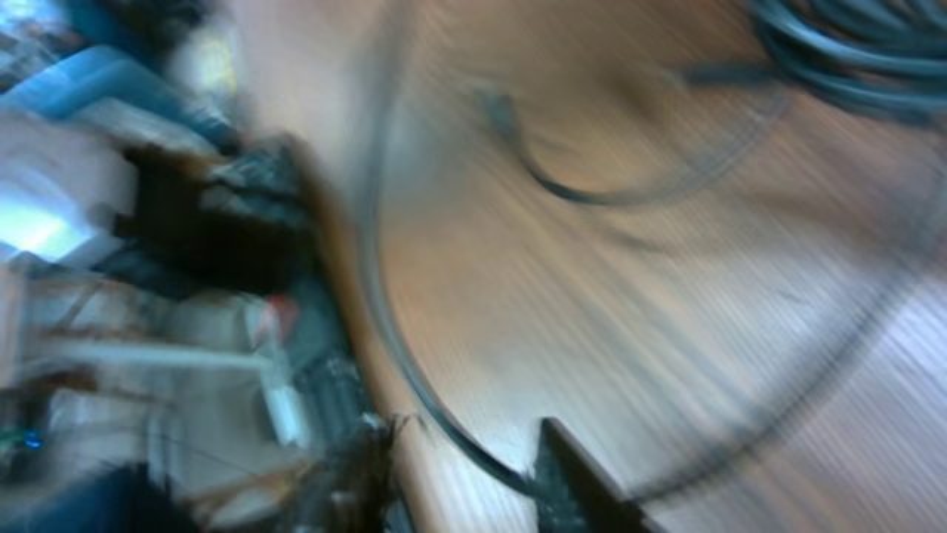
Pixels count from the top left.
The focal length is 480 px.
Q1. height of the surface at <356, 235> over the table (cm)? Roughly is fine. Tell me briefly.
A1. Its height is 0 centimetres.

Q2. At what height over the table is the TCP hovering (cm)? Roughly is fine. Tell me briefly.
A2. The tips are 16 centimetres up.

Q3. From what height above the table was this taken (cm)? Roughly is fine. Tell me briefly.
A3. The camera is at 24 centimetres.

